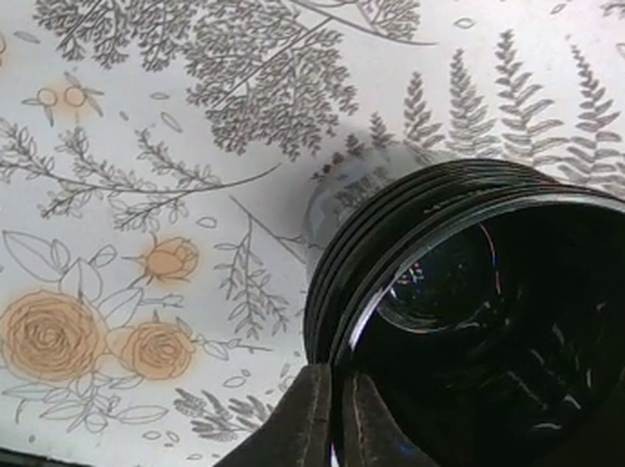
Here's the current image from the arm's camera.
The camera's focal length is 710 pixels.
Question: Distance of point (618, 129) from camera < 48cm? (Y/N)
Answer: Y

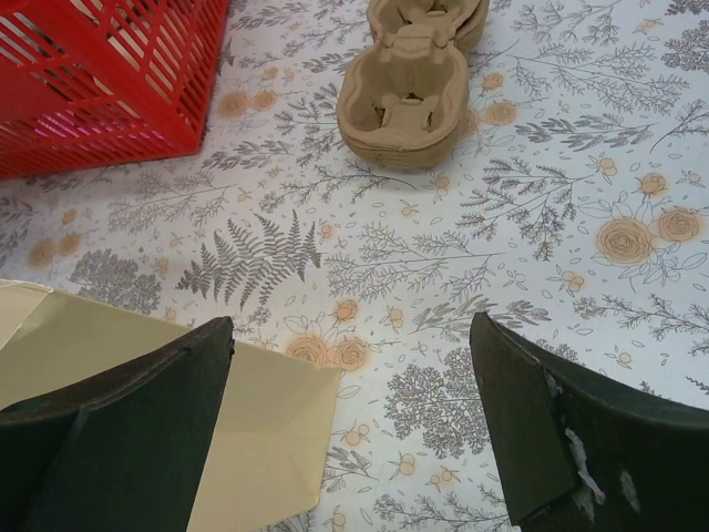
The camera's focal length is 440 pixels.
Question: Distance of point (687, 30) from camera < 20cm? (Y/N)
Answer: N

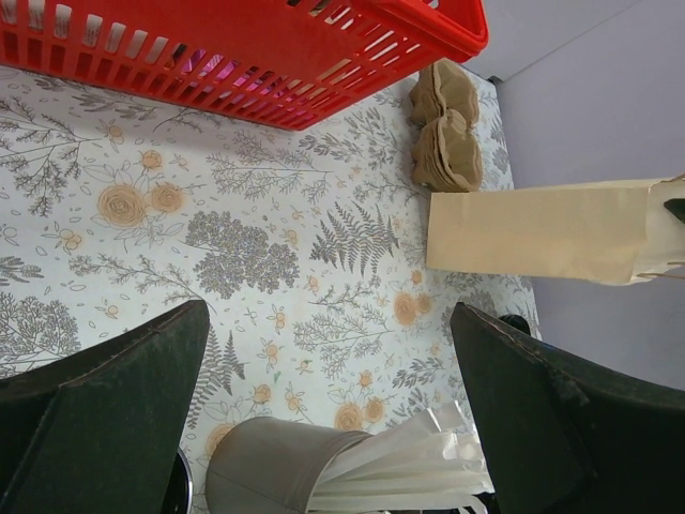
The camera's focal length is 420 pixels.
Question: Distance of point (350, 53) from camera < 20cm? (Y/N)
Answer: N

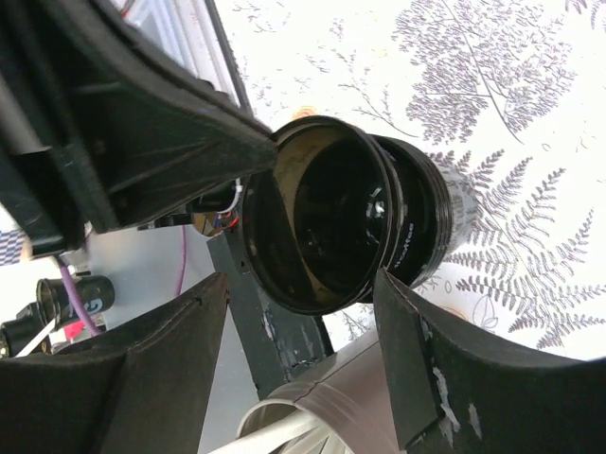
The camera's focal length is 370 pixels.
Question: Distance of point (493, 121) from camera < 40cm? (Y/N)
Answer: Y

